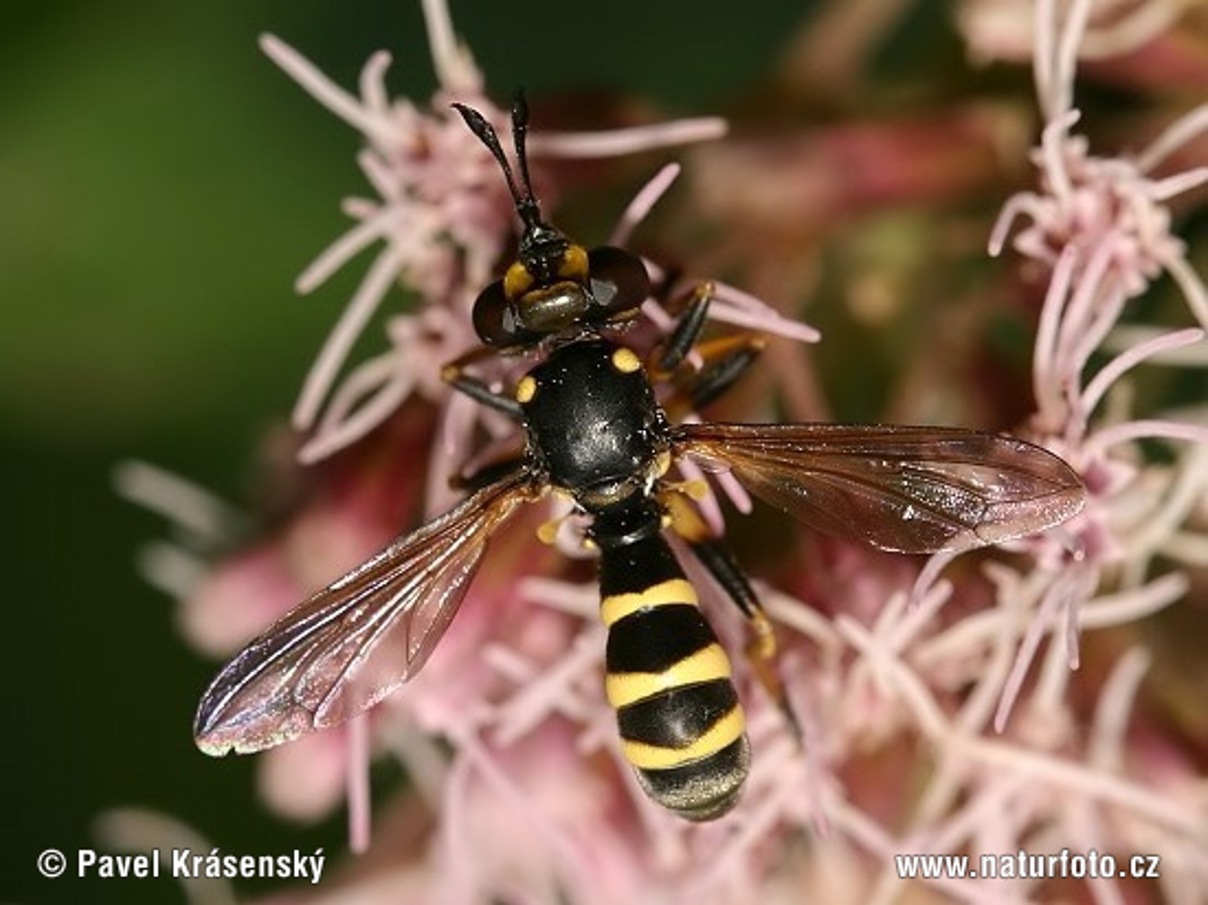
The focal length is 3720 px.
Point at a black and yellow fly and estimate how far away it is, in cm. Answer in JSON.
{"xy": [631, 519], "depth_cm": 7.0}
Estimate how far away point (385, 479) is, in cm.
7.7
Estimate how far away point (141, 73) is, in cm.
9.5
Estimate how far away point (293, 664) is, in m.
0.068
